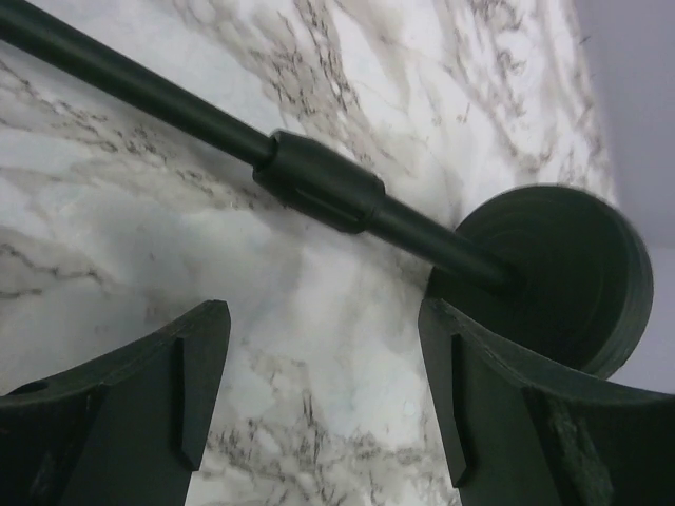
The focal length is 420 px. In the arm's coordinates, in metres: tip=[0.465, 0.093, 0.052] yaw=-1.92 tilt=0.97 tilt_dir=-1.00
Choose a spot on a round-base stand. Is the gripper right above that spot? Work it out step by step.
Round-base stand: at (316, 181)
Where the gripper would land: (268, 291)
Offset right in the image ≈ -0.005 m (measured in the arm's xy plane; from this camera angle, the point appears right of the landing spot)
Offset up in the image ≈ 0.046 m
Image right, in the arm's axes = (cos(yaw), sin(yaw)) = (cos(-1.92), sin(-1.92)) = (-0.342, -0.940)
Image up, in the arm's axes = (-sin(yaw), cos(yaw)) = (0.940, -0.342)
Move = offset right * image right + offset up * image up = -0.005 * (-0.342, -0.940) + 0.046 * (0.940, -0.342) = (0.045, -0.011) m
Goal = tip + move = (0.465, 0.093) + (0.045, -0.011) = (0.510, 0.082) m
Length of the move = sqrt(0.045^2 + (-0.011)^2) = 0.046 m
Lined up (within 0.02 m)? 0.046 >= 0.02, so no
